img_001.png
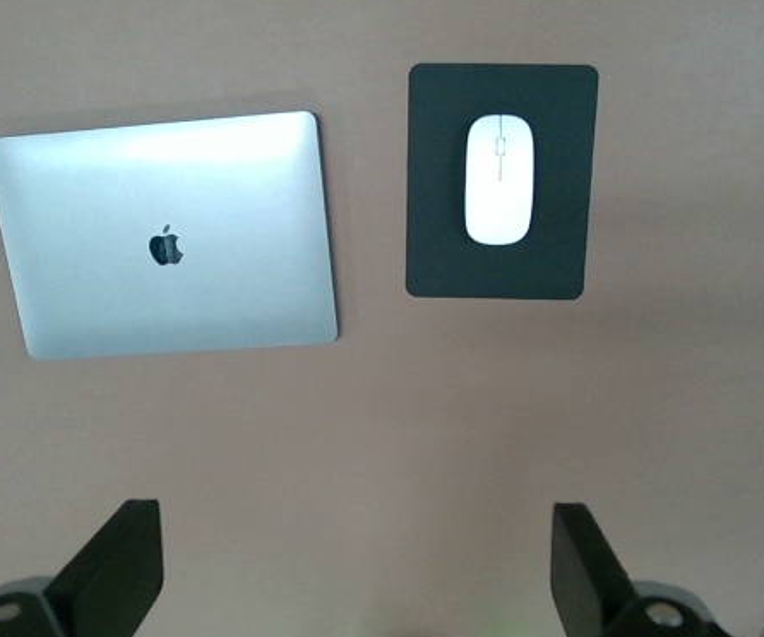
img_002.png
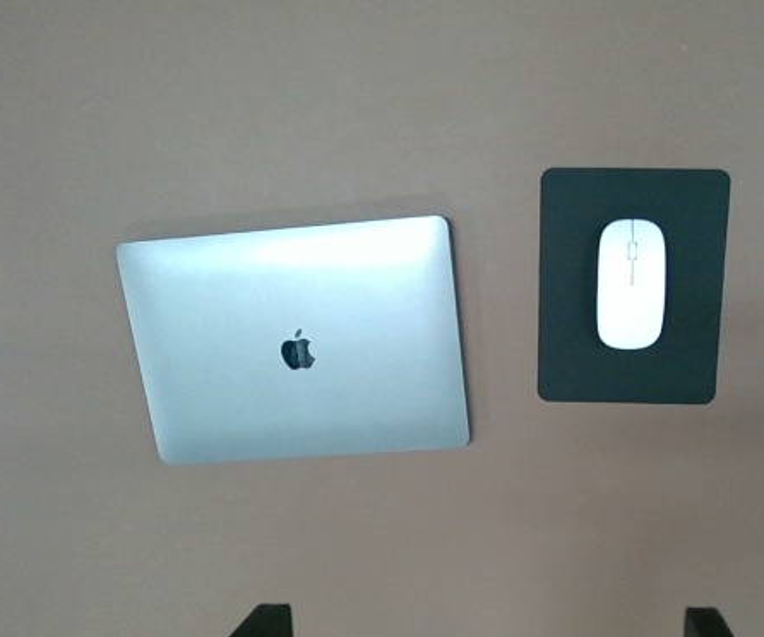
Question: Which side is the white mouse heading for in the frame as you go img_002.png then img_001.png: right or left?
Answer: left

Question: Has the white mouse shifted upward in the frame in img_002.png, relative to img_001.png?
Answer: no

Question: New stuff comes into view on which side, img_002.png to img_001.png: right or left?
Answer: right

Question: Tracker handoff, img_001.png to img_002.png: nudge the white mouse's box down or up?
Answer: down

